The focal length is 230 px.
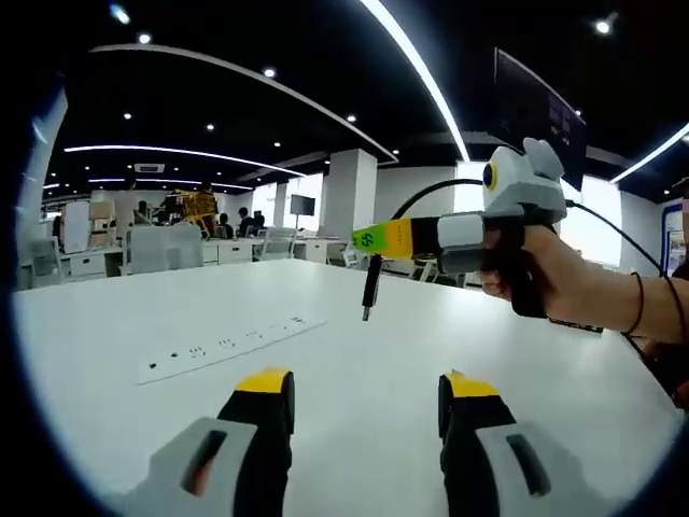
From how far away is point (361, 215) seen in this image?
4.256 meters

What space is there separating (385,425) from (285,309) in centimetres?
29.1

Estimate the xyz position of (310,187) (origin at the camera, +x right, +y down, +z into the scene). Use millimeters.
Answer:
(-1366, -2085, 5754)

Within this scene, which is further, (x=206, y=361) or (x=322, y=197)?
(x=322, y=197)

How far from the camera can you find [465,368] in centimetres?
22.7

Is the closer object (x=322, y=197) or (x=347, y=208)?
(x=347, y=208)

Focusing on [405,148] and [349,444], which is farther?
[405,148]

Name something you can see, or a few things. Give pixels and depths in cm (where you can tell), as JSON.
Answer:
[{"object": "matt white plastic power strip", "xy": [231, 347], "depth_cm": 23.2}, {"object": "smooth black-sheathed cable", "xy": [373, 282]}]

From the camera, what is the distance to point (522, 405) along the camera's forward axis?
0.146 m

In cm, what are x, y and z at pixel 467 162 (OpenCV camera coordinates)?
(209.6, -204.4, 380.7)

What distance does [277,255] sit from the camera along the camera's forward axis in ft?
8.212

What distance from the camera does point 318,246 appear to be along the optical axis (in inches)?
118.30

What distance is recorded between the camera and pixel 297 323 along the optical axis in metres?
0.333

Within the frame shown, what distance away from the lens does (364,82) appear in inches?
88.66

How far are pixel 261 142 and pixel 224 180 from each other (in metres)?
2.173

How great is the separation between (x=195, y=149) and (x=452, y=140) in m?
5.391

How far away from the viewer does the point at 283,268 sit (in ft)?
2.570

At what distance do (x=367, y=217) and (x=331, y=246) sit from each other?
1.268 m
